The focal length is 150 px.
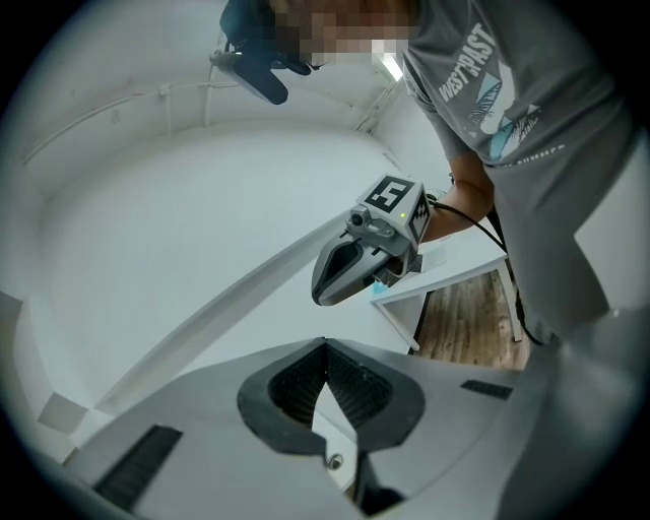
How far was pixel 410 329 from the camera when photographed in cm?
136.5

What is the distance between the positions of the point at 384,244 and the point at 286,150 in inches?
61.30

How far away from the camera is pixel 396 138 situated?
2659 mm

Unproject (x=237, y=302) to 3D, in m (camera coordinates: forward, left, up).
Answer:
(0.809, 0.521, -0.251)

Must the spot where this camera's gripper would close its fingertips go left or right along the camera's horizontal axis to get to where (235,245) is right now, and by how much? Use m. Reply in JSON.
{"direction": "left", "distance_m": 0.512}

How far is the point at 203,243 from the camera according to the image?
688 mm

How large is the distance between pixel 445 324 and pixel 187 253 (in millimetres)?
2074

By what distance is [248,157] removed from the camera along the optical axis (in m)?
1.028

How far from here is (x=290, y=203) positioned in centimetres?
106.1

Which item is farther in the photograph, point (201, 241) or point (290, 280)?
point (290, 280)

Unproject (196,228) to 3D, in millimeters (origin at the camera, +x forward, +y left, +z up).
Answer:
(689, 714, 174)

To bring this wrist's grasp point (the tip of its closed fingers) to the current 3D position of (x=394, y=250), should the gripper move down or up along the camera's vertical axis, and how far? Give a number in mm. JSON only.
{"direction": "up", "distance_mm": 65}

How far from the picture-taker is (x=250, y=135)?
3.690 feet

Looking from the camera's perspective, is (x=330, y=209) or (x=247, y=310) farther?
(x=330, y=209)

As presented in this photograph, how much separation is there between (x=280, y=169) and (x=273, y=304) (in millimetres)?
1061

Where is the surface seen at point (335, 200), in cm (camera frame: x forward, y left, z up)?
(130.9, -8.5, 52.5)

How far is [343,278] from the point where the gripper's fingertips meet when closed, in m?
0.084

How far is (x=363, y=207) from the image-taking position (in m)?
0.199

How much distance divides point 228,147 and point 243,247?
933 millimetres

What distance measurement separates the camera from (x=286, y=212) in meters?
1.016

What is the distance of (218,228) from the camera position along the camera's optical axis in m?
0.755

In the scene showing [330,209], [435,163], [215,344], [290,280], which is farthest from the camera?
[435,163]

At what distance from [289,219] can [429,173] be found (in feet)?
10.508

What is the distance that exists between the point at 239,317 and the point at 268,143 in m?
1.487

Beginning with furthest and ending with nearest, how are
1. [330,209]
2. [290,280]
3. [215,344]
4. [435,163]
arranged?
1. [435,163]
2. [330,209]
3. [290,280]
4. [215,344]

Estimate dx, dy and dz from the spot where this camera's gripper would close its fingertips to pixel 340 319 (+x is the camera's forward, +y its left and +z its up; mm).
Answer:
(964, -99, -386)

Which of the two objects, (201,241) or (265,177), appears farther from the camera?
(265,177)
